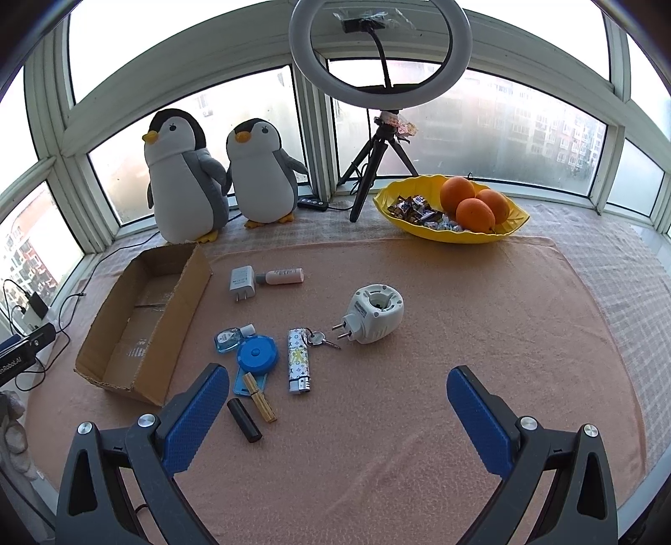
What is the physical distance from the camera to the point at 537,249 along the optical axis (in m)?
0.39

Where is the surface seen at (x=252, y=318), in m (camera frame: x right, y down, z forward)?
(-0.115, 0.037, 0.341)

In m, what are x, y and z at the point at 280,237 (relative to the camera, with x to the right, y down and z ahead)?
(-0.104, -0.101, 0.467)

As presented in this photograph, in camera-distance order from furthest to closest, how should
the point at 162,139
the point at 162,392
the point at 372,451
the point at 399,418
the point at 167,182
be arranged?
the point at 167,182 > the point at 162,139 > the point at 162,392 > the point at 399,418 > the point at 372,451

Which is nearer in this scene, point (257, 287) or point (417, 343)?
point (417, 343)

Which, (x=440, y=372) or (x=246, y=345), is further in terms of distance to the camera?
(x=246, y=345)

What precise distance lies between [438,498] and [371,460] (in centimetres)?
7.9

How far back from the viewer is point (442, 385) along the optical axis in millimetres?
254

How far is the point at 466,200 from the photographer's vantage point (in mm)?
392

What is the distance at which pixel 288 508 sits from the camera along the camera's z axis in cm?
18.0

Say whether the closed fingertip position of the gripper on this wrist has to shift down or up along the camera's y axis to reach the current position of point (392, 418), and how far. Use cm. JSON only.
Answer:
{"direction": "down", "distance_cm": 9.2}

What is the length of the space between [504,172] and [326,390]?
2.182 ft

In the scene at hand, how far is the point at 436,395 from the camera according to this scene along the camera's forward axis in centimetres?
24.8

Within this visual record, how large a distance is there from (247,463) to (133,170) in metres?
0.73

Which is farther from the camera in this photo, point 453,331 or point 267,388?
point 453,331

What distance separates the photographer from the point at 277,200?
463mm

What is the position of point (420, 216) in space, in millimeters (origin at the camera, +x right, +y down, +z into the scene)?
(150, -135, 435)

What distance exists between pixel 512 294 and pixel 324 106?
0.46m

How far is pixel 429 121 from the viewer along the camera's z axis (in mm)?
450

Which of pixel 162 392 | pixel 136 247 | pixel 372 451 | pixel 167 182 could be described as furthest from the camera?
pixel 136 247

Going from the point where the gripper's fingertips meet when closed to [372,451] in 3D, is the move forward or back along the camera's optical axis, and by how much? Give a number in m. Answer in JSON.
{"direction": "forward", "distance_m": 0.087}

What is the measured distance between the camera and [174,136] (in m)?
0.35

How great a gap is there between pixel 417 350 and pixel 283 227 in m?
0.34

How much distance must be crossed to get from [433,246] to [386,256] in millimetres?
87

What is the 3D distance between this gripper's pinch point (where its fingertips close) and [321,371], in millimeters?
163

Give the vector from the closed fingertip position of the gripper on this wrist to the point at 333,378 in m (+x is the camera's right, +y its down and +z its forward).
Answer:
(-0.004, 0.059, 0.146)

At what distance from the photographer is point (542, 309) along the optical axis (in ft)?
0.98
